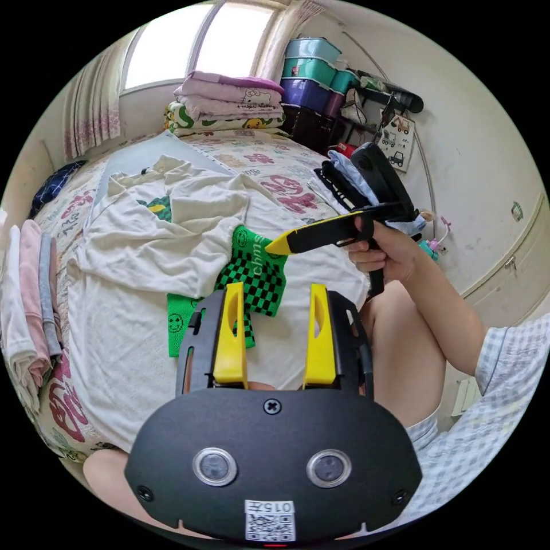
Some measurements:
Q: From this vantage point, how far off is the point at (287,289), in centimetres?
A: About 27.4 centimetres
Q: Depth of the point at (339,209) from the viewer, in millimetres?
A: About 492 millimetres
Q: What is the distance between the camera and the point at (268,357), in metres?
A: About 0.208 metres
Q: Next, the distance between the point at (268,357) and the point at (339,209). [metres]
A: About 0.501 metres
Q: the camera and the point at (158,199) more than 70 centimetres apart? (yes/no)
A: No
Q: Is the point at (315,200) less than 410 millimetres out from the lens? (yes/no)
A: No
